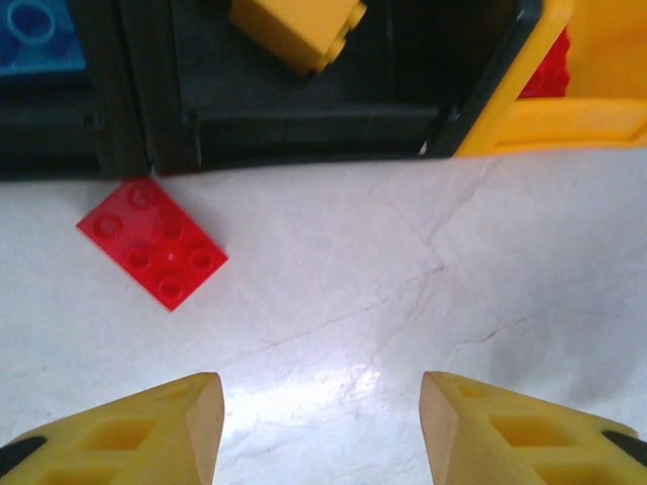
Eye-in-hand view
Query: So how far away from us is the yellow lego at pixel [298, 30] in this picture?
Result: Around 14.3 cm.
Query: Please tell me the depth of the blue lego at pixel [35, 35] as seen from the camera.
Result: Roughly 12.9 cm from the viewpoint.
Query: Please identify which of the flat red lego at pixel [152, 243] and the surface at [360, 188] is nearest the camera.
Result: It's the flat red lego at pixel [152, 243].
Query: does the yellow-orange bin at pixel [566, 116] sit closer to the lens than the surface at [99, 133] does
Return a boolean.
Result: False
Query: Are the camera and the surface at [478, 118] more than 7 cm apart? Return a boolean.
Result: True
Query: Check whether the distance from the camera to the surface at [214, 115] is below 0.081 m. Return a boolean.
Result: False
